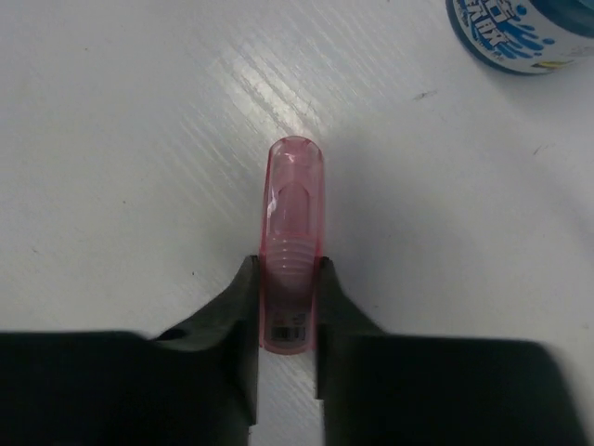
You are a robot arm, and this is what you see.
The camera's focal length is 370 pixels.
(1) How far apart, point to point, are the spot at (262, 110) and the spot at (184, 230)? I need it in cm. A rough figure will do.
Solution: Around 6 cm.
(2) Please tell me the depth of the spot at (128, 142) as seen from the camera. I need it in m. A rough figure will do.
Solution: Around 0.14 m.
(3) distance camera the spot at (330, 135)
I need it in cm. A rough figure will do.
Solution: Around 14 cm.
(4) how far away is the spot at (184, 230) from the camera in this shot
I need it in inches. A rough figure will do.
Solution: Around 6 in.
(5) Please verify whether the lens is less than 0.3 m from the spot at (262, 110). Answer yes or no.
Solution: Yes.
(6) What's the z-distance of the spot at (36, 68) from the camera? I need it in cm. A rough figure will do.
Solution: Around 14 cm.
